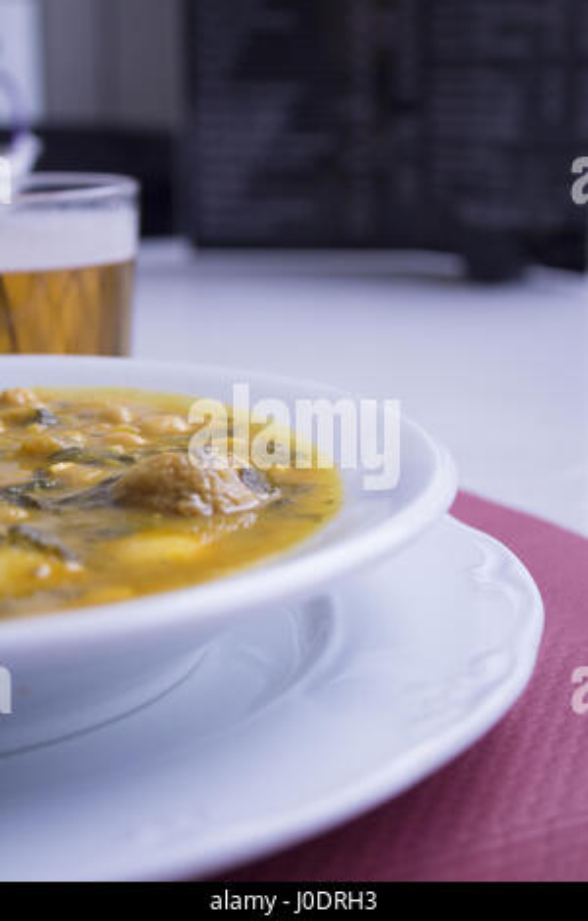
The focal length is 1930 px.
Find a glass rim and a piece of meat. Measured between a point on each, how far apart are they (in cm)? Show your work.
Glass rim: at (77, 189), depth ≈ 94.0 cm
Piece of meat: at (191, 486), depth ≈ 55.8 cm
Difference in the image plane ≈ 16.0 cm
Depth difference = 94.0 - 55.8 = 38.2 cm
Distance = sqrt(difference in the image plane^2 + depth difference^2) = sqrt(16.0^2 + 38.2^2) = 41.4 cm
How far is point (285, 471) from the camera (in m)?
0.613
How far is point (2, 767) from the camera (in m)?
0.504
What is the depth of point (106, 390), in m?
0.715
